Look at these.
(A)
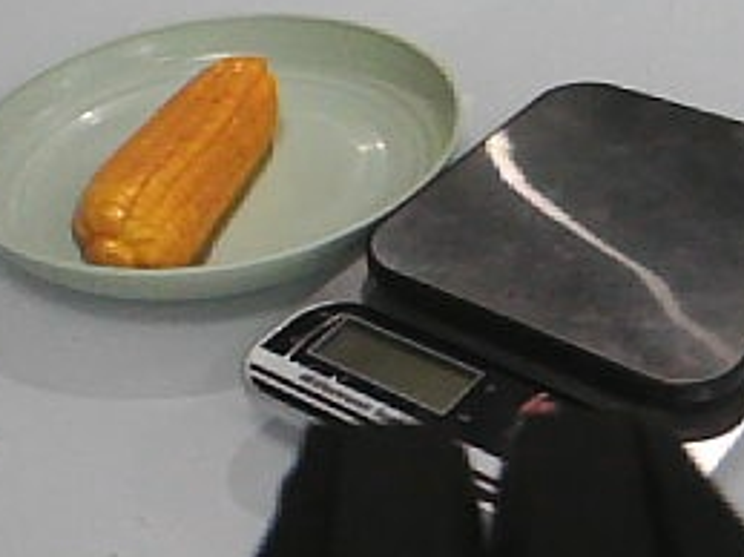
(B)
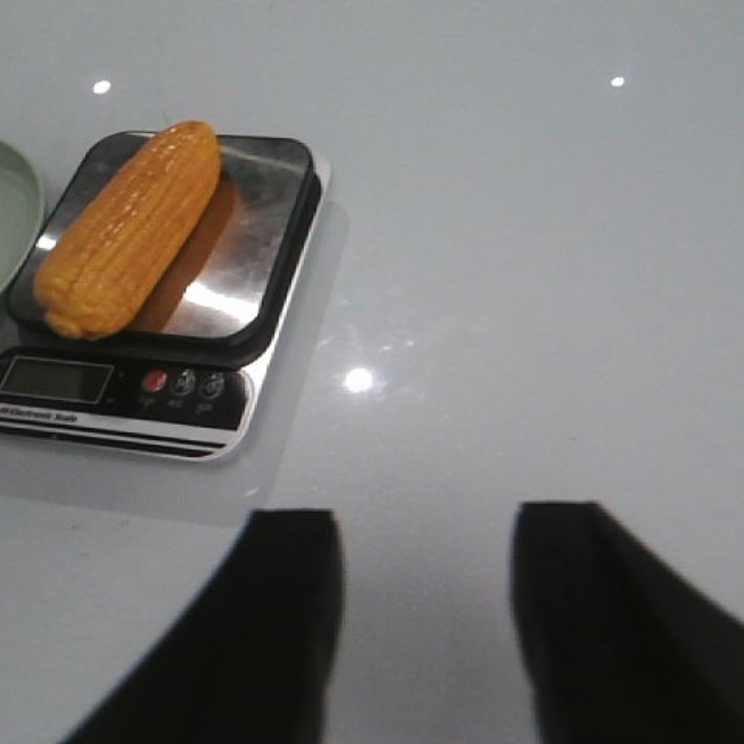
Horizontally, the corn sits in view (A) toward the left.
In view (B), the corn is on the left.
